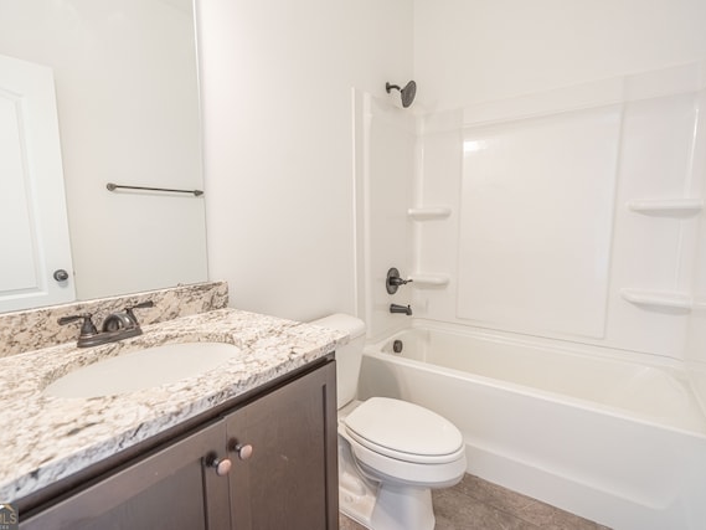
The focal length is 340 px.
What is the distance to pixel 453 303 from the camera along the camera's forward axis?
2.32 metres

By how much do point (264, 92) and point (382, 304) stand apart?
1.29 m

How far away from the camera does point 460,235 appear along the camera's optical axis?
7.40 feet

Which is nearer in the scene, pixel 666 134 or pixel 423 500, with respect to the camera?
pixel 423 500

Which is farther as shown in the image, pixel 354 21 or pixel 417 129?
pixel 417 129

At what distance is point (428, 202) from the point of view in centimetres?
236

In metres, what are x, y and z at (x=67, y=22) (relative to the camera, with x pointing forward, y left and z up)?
(0.85, 0.74, 0.62)

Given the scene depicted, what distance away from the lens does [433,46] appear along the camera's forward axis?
7.36 feet

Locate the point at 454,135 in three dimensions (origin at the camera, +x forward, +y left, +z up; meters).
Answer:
(2.22, -0.64, 0.82)

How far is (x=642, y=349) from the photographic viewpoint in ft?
5.97

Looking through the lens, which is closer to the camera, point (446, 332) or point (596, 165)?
point (596, 165)

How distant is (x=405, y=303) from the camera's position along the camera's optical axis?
2.37 metres

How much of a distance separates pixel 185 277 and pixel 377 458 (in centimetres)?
93

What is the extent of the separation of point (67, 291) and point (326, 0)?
1.61 metres

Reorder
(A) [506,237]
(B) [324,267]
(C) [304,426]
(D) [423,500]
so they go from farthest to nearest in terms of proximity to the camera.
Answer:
(A) [506,237], (B) [324,267], (D) [423,500], (C) [304,426]

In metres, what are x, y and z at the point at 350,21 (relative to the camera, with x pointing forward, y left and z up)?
(1.73, 0.02, 1.22)

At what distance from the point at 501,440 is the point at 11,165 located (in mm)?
1997

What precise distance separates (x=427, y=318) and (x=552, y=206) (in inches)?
40.3

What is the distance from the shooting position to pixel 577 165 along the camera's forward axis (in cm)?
190

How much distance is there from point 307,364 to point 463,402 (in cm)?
115

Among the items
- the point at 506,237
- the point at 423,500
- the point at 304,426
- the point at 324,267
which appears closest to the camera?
the point at 304,426

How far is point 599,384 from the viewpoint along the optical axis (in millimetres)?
1870

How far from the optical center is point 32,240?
803mm
